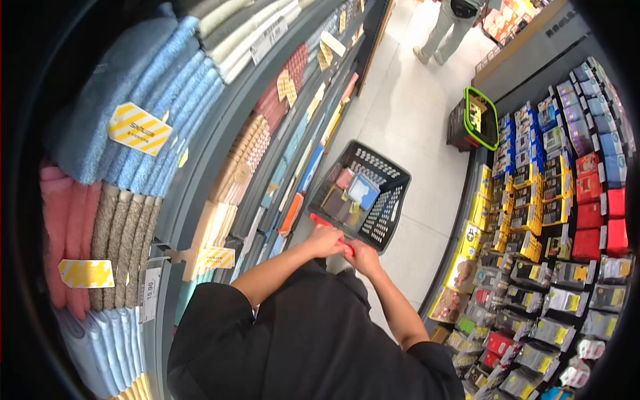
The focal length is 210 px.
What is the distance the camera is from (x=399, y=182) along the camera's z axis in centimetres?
118.5

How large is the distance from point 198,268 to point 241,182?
216 mm

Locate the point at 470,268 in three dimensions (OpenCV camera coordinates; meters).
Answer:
(1.316, 0.586, 1.487)

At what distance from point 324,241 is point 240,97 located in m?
0.40

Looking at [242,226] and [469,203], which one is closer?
[242,226]

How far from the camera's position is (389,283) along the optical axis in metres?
0.50

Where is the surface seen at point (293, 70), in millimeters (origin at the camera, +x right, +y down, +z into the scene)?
(-75, -293, 374)

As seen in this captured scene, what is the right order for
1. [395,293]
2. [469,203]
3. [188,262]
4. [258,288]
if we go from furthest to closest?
[469,203] → [395,293] → [258,288] → [188,262]

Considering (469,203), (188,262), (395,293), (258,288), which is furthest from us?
(469,203)

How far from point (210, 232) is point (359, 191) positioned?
107.8 cm

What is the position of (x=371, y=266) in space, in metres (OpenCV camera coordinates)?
(0.122, 0.171, 0.544)

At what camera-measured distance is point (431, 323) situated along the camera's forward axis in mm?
1448

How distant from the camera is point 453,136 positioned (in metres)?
1.65

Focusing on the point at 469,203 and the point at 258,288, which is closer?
the point at 258,288

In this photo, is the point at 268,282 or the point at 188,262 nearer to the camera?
the point at 188,262

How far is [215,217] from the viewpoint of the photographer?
39.3 cm

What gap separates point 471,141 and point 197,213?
6.583 ft

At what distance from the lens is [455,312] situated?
1461 mm

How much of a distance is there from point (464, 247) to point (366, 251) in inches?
55.05

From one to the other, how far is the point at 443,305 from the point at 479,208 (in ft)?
3.09

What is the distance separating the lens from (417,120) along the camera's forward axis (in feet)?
5.90

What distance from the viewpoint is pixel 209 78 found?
188mm

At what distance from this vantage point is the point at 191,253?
335 millimetres
